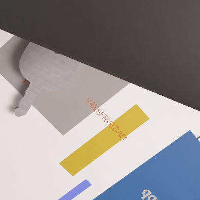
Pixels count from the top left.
can u tell if the key @ (x=43, y=73) is left or right of gripper
Reply in plain English.

left

up or down, tool frame, gripper line to the key @ (x=43, y=73), how far
Reply in plain English.

You need 0.8 centimetres up.

